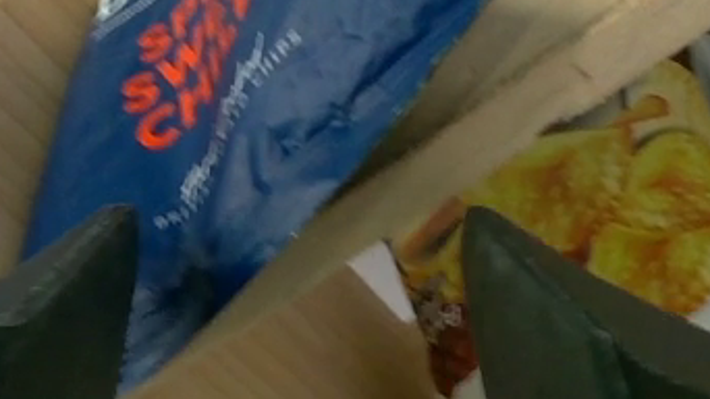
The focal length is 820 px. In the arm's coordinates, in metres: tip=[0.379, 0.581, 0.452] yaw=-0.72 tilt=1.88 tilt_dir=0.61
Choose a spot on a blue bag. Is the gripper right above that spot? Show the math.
Blue bag: at (285, 7)
Spot straight below the gripper: (295, 227)
Error right in the image ≈ 0.021 m
Error up in the image ≈ 0.014 m
Image right, in the arm's axes = (cos(yaw), sin(yaw)) = (cos(-0.72), sin(-0.72)) = (0.752, -0.659)
Image up, in the arm's axes = (-sin(yaw), cos(yaw)) = (0.659, 0.752)
Move = error right × image right + error up × image up = 0.021 × (0.752, -0.659) + 0.014 × (0.659, 0.752) = (0.025, -0.003) m
Target = tip + move = (0.379, 0.581) + (0.025, -0.003) = (0.404, 0.578) m
Length of the move = √(0.025² + (-0.003)²) = 0.025 m
Lined up (within 0.02 m)? 0.025 ≥ 0.02, so no
